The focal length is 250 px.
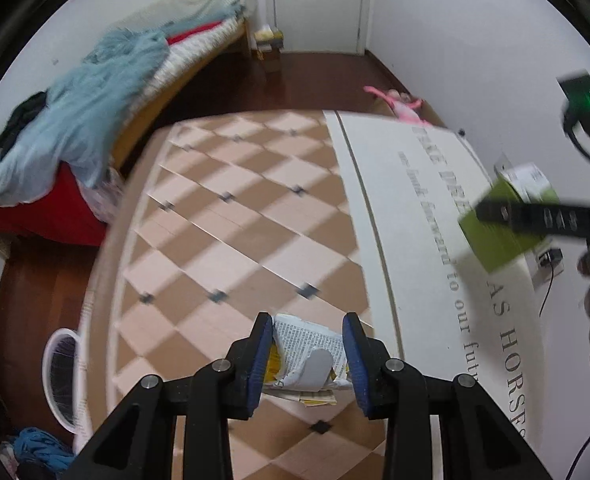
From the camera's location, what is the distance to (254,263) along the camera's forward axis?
0.238 m

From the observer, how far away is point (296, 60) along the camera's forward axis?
173.6 cm

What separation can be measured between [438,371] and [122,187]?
751mm

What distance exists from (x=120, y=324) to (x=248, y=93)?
5.126ft

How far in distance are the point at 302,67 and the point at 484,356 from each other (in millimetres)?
2086

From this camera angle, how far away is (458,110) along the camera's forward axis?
793 millimetres

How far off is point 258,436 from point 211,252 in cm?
18.3

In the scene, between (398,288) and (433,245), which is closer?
(398,288)

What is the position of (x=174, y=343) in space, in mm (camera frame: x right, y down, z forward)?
(-116, 96, 196)

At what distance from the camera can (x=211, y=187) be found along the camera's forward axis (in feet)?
0.970

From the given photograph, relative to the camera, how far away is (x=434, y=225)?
0.254m

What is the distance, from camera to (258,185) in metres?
0.293

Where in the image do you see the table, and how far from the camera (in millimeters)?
(232, 239), 253 millimeters

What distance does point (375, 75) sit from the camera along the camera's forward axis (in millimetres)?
1547

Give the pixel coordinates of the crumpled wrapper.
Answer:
(306, 353)

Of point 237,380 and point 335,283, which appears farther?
point 335,283

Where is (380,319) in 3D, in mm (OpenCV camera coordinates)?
(77, 71, 202)

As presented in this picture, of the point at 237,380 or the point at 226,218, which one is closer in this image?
the point at 237,380

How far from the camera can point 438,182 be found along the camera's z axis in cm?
29.1
